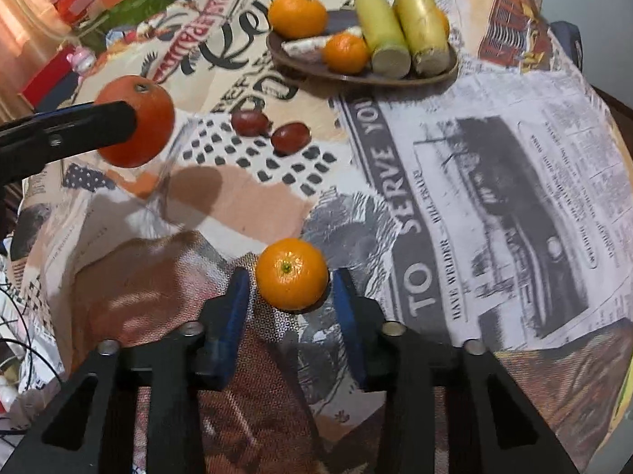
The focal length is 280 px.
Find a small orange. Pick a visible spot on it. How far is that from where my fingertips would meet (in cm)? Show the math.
Where the fingertips would meet: at (291, 285), depth ≈ 12.9 cm
Small orange: at (293, 280), depth ≈ 11.6 cm
Ahead = object depth - fingertip depth = 11.6 - 12.9 = -1.3 cm
Right of the fingertips ≈ 0.1 cm
Down from the fingertips ≈ -0.6 cm
Straight-line distance = sqrt(ahead^2 + right^2 + down^2) = sqrt((-1.3)^2 + 0.1^2 + (-0.6)^2) = 1.4 cm
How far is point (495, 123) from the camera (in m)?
0.174
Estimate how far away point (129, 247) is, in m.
0.161
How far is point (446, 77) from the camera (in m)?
0.189
